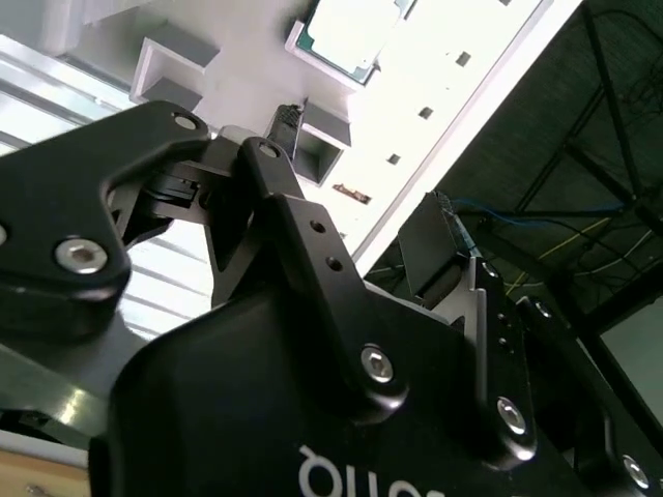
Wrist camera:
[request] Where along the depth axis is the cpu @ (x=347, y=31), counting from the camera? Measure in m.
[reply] The cpu @ (x=347, y=31) sits about 0.233 m away.
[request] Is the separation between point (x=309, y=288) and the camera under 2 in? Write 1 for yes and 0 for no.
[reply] 0
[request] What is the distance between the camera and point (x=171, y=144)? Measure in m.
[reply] I'd say 0.094 m.
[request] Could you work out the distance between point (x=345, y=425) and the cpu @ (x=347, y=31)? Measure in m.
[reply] roughly 0.225 m
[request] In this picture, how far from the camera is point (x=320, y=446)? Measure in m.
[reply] Roughly 0.061 m.
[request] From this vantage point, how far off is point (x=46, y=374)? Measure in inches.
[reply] Estimated at 2.3 in.
